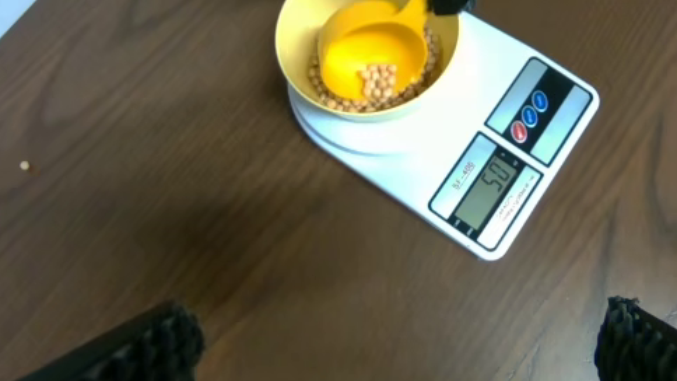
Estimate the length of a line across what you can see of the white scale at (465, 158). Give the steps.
Actual span ≈ 15.1 cm
Opposite edges: (384, 191), (493, 27)
Apparent span = √((493 − 384)² + (191 − 27)²) = 197 px
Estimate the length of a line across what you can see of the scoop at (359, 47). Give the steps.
Actual span ≈ 6.2 cm
Opposite edges: (319, 55), (423, 35)
Apparent span = √((423 − 319)² + (55 − 35)²) = 106 px
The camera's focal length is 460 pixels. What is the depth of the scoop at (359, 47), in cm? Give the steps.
Distance = focal length × actual span / apparent span = 460 × 6.2 / 106 = 26.9 cm
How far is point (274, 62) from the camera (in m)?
0.38
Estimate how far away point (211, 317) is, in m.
0.32
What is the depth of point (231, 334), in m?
0.32
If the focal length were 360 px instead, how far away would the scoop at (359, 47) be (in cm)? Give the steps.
Distance = focal length × actual span / apparent span = 360 × 6.2 / 106 = 21.1 cm
